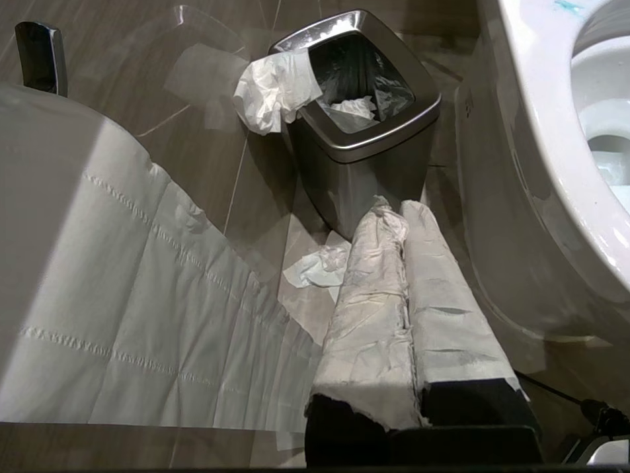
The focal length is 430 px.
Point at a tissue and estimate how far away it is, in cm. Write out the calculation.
Pixel: (276, 85)
Endpoints: (234, 107), (316, 79)
Size in the image = sqrt((316 - 234)^2 + (107 - 79)^2) = 87 px
Real size ≈ 10.6 cm
Distance = focal length * real size / size in the image = 430 * 10.6 / 87 = 52.4 cm
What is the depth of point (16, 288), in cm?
12.4
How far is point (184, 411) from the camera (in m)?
0.220
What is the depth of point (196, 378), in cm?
23.0
